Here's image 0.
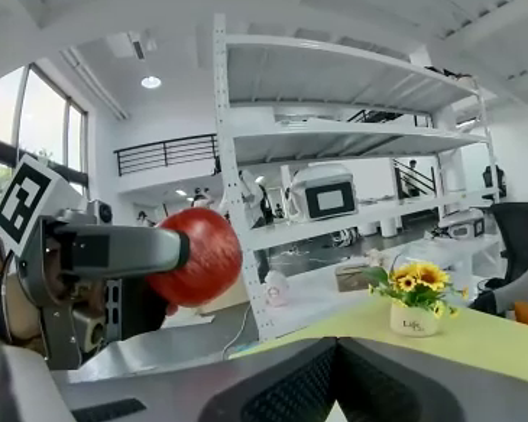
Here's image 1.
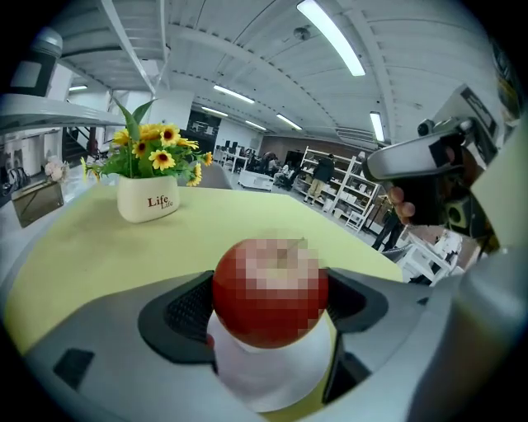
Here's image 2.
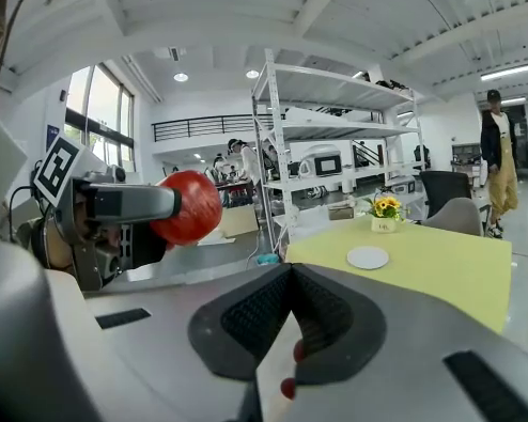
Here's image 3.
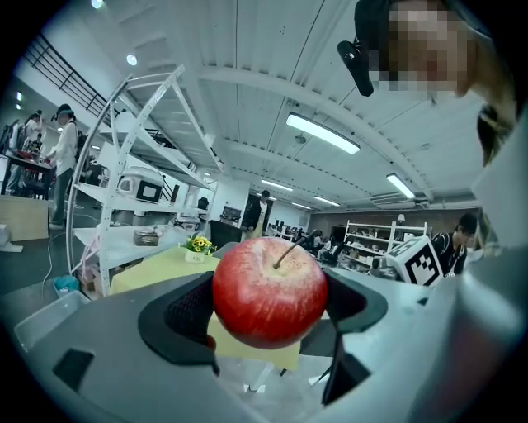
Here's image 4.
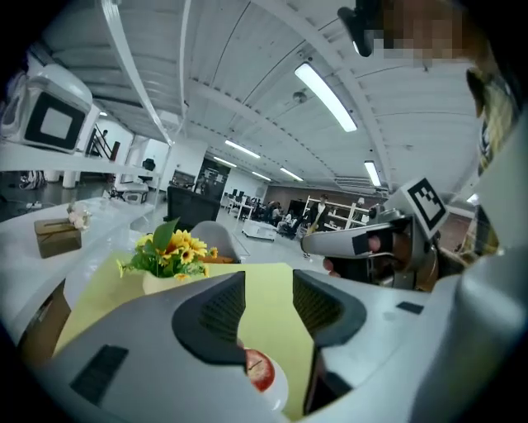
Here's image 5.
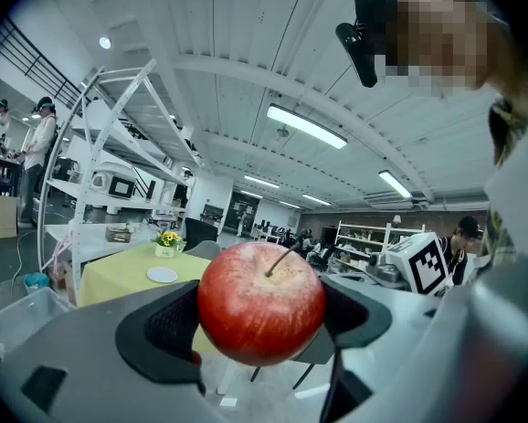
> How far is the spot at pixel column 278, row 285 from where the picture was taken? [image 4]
roughly 47 cm
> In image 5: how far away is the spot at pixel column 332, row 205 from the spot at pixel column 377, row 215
roughly 191 cm
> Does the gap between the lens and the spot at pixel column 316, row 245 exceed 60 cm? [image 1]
no
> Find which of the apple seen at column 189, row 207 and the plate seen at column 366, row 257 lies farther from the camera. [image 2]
the plate
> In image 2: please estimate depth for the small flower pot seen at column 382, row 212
roughly 64 cm
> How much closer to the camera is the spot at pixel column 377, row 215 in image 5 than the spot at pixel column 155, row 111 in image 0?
286 cm
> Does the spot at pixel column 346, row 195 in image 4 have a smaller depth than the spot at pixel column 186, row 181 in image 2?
no
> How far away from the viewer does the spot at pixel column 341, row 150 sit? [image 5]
roughly 239 cm
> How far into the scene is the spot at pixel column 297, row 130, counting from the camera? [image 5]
roughly 226 cm
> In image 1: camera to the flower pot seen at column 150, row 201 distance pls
roughly 16 cm
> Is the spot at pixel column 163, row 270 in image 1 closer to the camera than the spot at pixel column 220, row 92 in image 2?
yes
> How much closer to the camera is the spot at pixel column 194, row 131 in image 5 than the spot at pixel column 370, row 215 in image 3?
132 cm
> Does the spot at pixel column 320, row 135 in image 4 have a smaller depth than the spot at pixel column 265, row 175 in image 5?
yes
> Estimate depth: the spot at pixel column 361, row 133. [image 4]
roughly 178 cm
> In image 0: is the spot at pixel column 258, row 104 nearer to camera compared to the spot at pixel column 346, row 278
no
